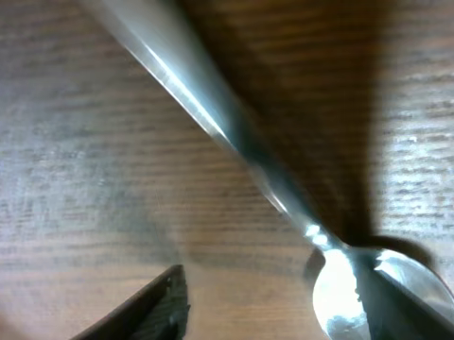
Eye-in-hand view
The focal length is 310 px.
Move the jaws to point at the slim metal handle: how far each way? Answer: left by 22 mm, up by 72 mm
